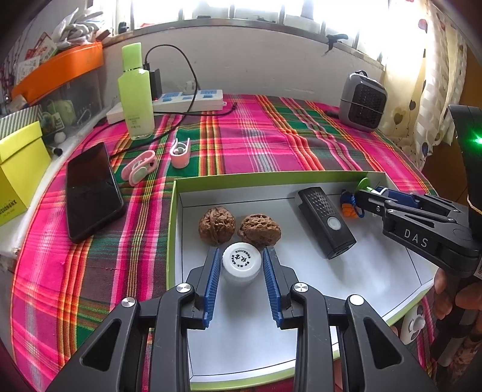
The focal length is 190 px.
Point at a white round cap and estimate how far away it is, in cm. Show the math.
Location: (241, 259)
Endpoints: (241, 242), (241, 283)
Apparent size = 283 − 242 = 41 px
True size ≈ 2.8 cm
Distance from the camera = focal length × true size / apparent size = 190 × 2.8 / 41 = 13.0 cm
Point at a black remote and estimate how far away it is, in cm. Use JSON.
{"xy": [335, 238], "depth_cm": 12.9}
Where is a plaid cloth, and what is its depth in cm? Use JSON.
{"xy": [113, 271], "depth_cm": 12.1}
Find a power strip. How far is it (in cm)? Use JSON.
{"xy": [208, 99], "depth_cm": 30.5}
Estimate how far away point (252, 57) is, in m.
0.395
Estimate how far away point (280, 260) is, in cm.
13.9
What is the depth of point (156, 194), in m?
0.175
